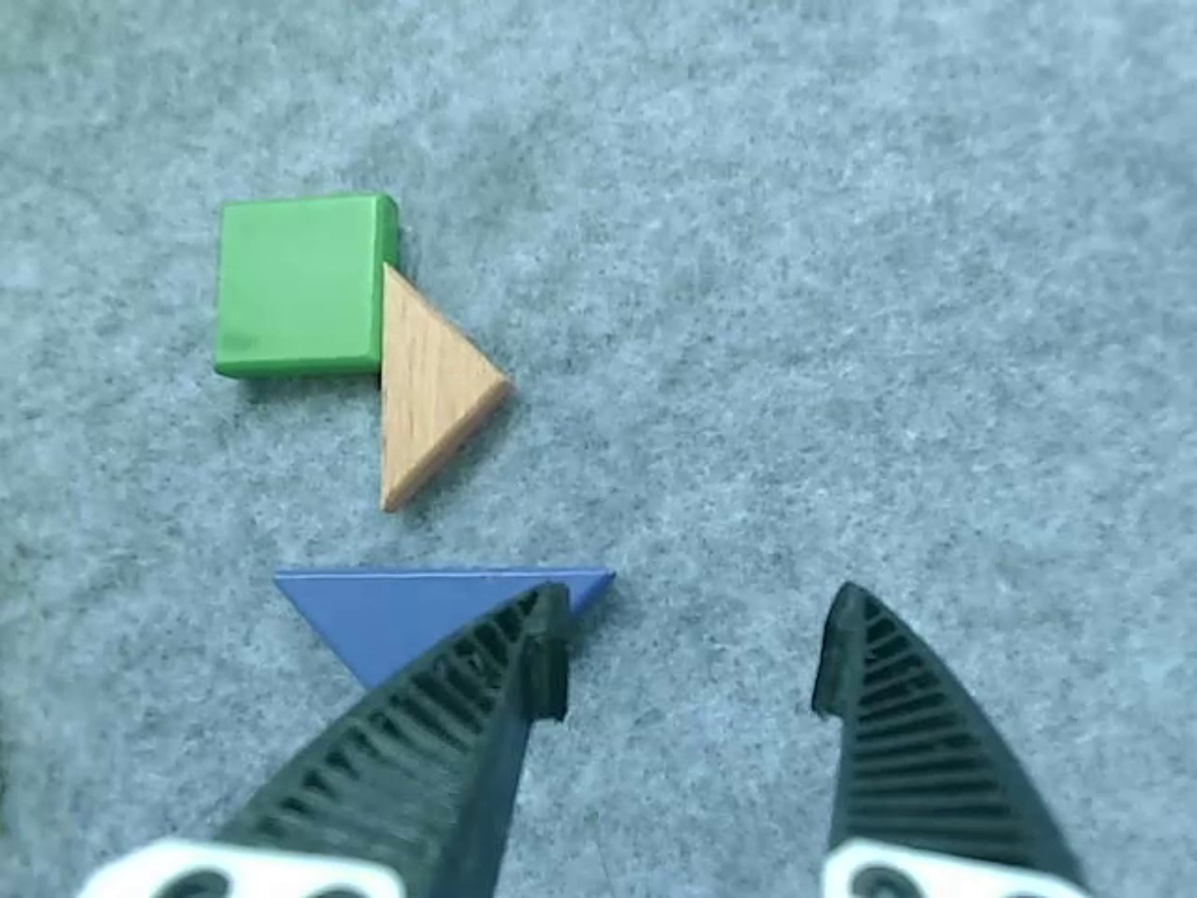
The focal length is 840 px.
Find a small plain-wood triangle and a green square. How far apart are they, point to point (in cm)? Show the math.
Small plain-wood triangle: at (434, 384), depth ~ 16.1 cm
Green square: at (302, 285), depth ~ 16.7 cm
Difference across the image ~ 3.4 cm
Depth difference = 16.7 - 16.1 = 0.6 cm
Total distance = sqrt(difference across the image**2 + depth difference**2) = sqrt(3.4**2 + 0.6**2) = 3.5 cm
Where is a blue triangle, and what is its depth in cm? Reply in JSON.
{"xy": [421, 607], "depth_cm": 15.6}
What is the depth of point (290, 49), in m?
0.18
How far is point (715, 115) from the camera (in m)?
0.17
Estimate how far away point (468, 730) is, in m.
0.10
